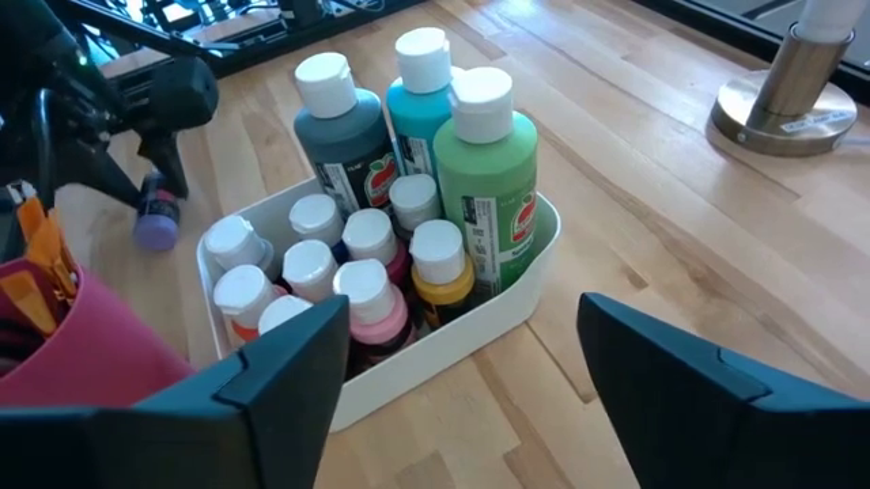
Would pushing the cap at (324, 80) away from the green bottle at (484, 144) send it rightward in this image? Return JSON.
Answer: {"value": "no"}
Counting the cap at (324, 80) and the green bottle at (484, 144), how many lie further right in the image than the green bottle at (484, 144): one or none? Return JSON.
Answer: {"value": "none"}
